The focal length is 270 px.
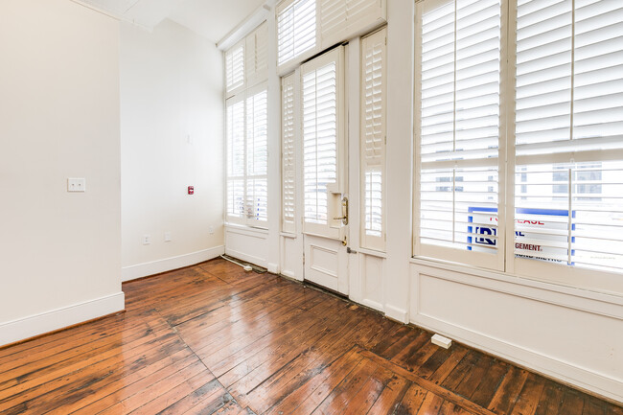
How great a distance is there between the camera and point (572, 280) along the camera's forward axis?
1.56 meters

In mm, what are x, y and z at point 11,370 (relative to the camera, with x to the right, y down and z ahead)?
(-1996, 1082, 1762)

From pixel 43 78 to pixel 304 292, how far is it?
3041 millimetres

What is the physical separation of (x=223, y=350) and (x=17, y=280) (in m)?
1.74

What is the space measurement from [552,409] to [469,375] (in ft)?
1.28

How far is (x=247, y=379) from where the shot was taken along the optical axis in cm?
166

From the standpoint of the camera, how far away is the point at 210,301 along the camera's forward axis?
9.25 ft

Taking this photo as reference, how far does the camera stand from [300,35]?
3.05m

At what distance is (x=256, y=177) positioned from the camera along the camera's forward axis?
3.92 meters

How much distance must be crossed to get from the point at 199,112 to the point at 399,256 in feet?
12.1

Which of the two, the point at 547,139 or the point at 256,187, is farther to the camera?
the point at 256,187

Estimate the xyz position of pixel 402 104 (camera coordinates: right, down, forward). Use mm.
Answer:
(754, -853, 2207)

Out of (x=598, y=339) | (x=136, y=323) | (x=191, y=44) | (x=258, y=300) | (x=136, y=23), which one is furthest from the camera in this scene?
(x=191, y=44)

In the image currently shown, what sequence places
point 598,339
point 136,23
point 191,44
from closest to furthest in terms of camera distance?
point 598,339, point 136,23, point 191,44

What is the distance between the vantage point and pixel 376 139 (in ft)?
7.97

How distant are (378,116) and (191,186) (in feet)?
9.97

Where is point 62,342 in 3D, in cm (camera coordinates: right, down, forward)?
(-195, 106, 208)

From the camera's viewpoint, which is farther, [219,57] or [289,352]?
[219,57]

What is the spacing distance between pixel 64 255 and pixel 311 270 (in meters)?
2.33

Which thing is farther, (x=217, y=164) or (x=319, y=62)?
(x=217, y=164)

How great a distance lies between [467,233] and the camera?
6.36 ft

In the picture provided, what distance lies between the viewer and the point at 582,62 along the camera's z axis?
1.50m

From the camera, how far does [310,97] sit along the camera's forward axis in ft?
9.82
